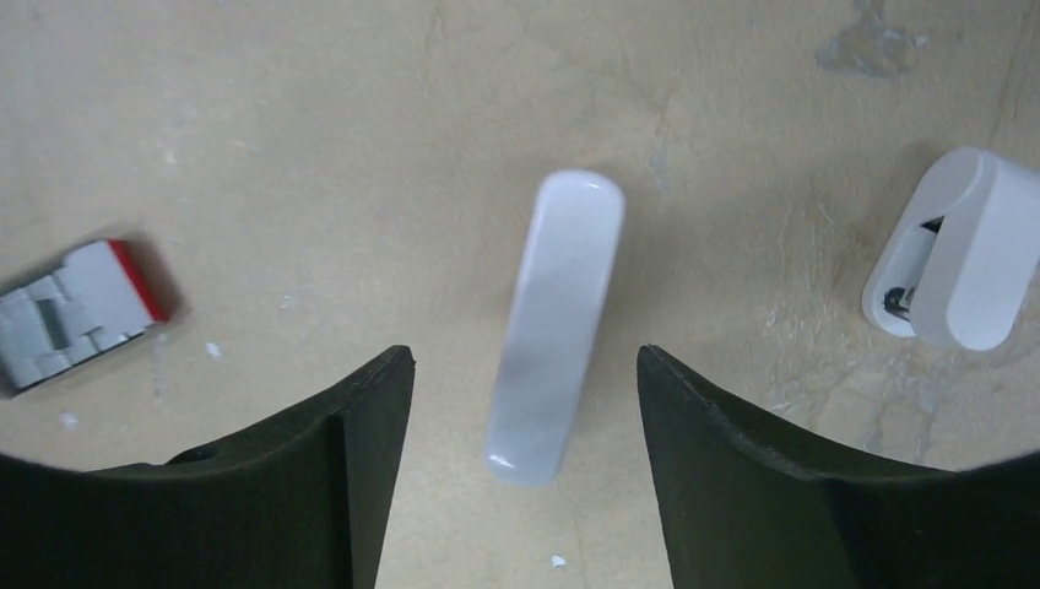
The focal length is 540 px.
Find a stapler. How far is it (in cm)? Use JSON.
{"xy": [984, 264], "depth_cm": 16.2}
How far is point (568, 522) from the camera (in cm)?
21.9
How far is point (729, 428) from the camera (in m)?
0.088
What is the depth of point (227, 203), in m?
0.203
